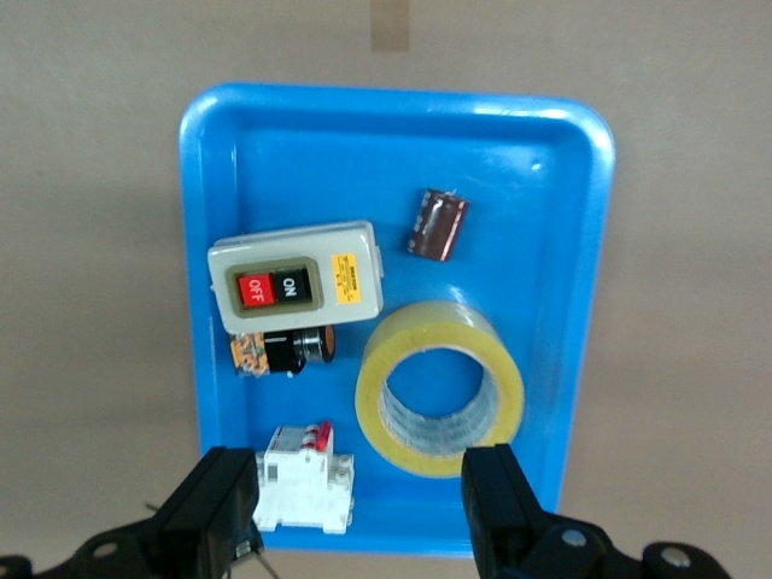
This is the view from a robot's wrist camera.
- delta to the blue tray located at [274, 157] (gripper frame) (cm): left by 6.7, then up by 14.0, then forward by 15.8
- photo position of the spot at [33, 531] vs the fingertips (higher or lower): lower
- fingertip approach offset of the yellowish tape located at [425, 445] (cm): 15.7
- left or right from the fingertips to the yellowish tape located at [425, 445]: right
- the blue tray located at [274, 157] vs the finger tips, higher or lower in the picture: higher
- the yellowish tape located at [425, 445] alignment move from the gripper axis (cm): right by 3.5, then down by 5.7
